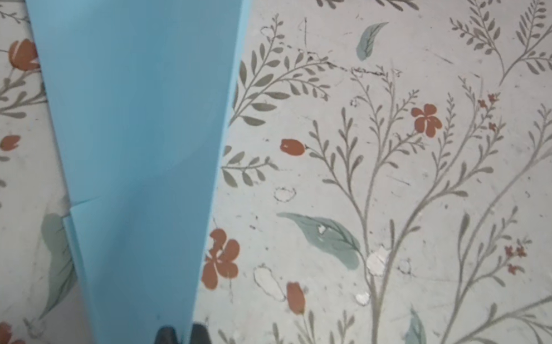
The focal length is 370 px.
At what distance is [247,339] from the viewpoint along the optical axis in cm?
12.5

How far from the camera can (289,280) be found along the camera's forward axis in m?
0.135

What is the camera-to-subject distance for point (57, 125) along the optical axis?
0.112 meters

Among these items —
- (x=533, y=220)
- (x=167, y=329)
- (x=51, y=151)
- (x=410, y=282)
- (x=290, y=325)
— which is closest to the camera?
(x=167, y=329)

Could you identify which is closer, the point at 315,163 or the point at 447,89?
the point at 315,163

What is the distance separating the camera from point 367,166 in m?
0.157

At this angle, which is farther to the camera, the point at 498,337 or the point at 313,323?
the point at 498,337

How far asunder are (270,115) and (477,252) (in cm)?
9.3

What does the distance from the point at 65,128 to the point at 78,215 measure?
0.028m

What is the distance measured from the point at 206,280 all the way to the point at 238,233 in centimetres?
1.8

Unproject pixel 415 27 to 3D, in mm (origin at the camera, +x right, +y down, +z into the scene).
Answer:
(61, -63, 185)

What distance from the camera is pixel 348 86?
0.534ft

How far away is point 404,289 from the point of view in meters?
0.152

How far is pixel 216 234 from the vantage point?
0.128m

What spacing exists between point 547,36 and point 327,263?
164mm

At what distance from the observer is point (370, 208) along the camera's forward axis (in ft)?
0.505

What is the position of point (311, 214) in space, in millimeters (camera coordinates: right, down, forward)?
(11, 14, 144)

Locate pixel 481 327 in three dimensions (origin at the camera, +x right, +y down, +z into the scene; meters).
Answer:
(0.070, 0.051, 0.161)

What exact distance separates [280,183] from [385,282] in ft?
0.161

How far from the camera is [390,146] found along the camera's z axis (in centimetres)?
16.4

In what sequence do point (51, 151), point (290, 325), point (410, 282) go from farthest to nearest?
point (410, 282), point (290, 325), point (51, 151)

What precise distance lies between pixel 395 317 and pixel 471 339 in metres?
0.030

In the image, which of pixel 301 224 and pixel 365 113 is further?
pixel 365 113
